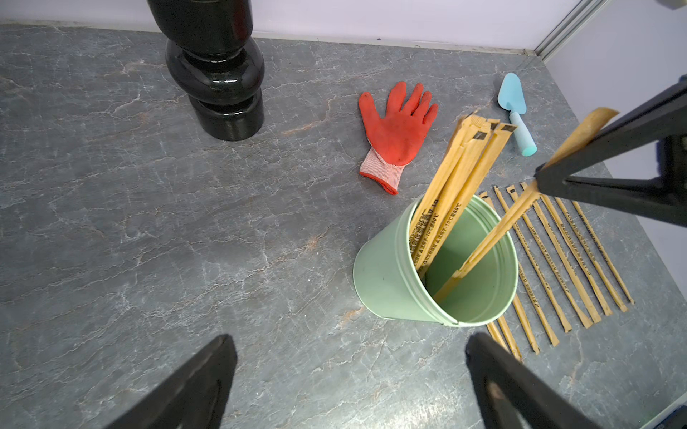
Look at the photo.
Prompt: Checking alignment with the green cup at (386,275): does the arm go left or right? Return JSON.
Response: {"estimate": "right"}

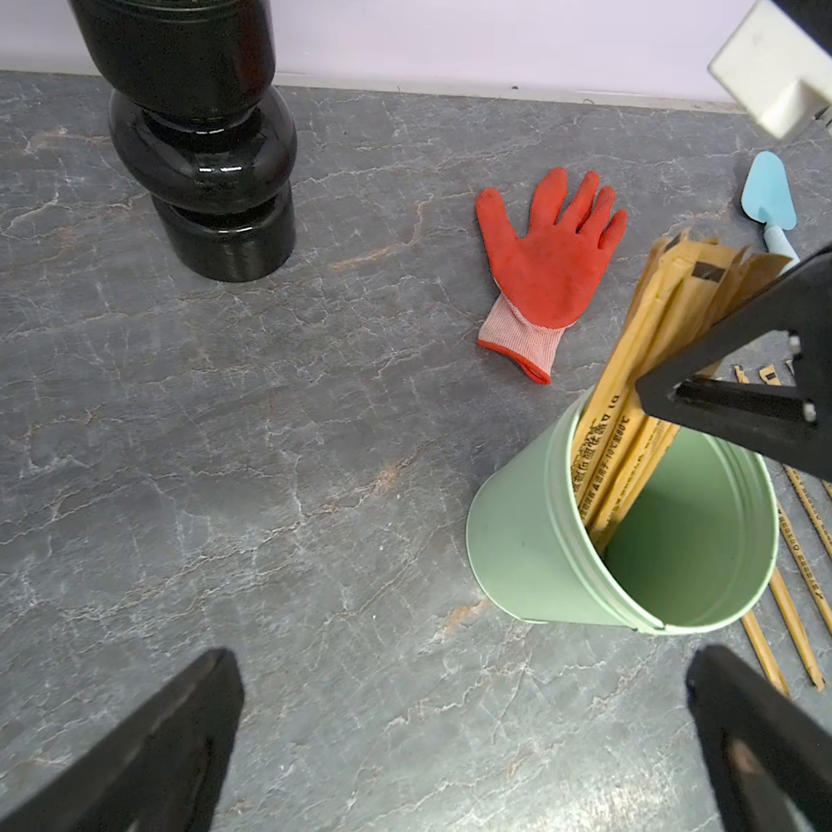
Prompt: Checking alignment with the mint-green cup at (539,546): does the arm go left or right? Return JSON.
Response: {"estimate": "right"}

